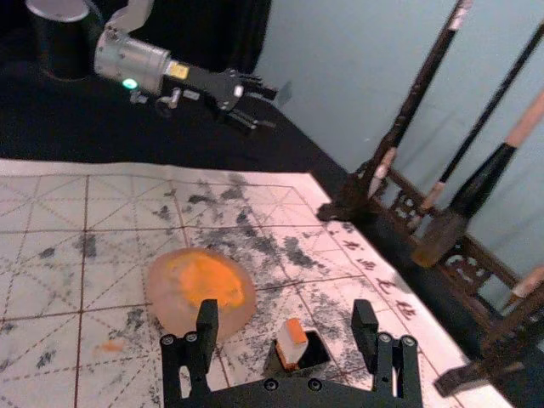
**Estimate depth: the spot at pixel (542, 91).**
About 27 centimetres from the camera.

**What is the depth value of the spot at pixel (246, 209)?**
The spot at pixel (246, 209) sits about 45 centimetres away.

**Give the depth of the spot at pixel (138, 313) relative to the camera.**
28 centimetres or so.

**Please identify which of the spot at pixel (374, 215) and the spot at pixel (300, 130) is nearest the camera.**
Looks like the spot at pixel (374, 215).

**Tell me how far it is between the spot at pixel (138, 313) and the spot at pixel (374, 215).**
Estimated: 38 centimetres.

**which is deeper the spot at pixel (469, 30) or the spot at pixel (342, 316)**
The spot at pixel (469, 30) sits farther back.

